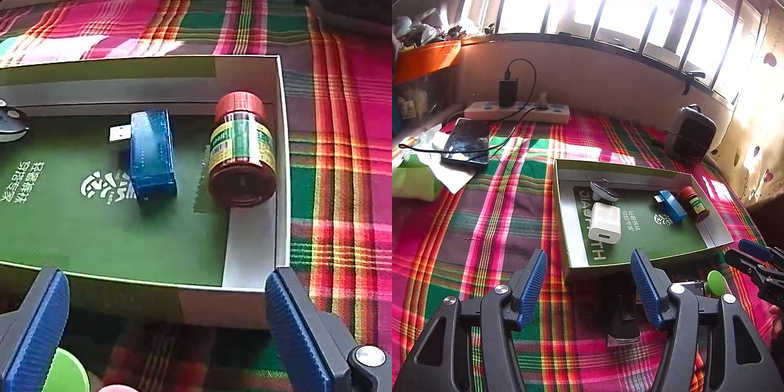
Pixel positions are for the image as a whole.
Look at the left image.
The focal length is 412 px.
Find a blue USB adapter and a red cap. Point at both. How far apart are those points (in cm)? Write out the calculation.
Blue USB adapter: pixel (151, 153), depth ≈ 21.3 cm
Red cap: pixel (240, 105), depth ≈ 20.6 cm
Difference across the image ≈ 5.2 cm
Depth difference = 21.3 - 20.6 = 0.7 cm
Total distance = √(difference across the image² + depth difference²) = √(5.2² + 0.7²) = 5.2 cm
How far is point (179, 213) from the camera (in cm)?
20.3
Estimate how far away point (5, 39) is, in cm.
38.8
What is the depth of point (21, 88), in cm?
27.5
